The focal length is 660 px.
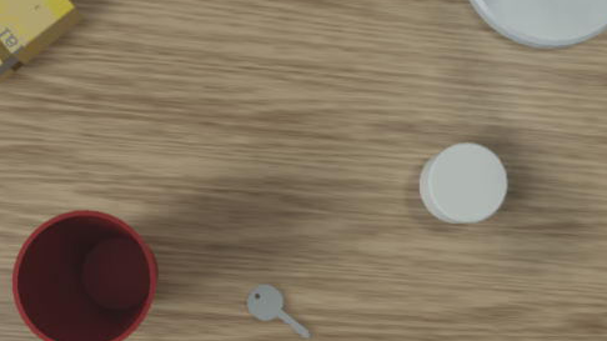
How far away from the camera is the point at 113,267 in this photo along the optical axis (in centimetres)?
47.4

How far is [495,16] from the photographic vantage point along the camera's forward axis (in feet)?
1.670

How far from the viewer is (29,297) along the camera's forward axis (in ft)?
1.260

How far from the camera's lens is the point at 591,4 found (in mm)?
516

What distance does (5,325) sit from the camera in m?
0.467

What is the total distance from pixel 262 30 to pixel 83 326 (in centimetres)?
25.0

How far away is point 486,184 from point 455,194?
0.078 feet

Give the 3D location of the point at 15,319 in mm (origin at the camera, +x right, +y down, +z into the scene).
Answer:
(-209, 108, 469)

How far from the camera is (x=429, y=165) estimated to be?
489mm

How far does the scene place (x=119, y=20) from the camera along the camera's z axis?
499mm

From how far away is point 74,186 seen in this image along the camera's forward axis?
19.00 inches

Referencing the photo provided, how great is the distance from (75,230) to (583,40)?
15.48 inches

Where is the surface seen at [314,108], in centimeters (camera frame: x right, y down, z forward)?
(0.8, -4.6, 50.4)
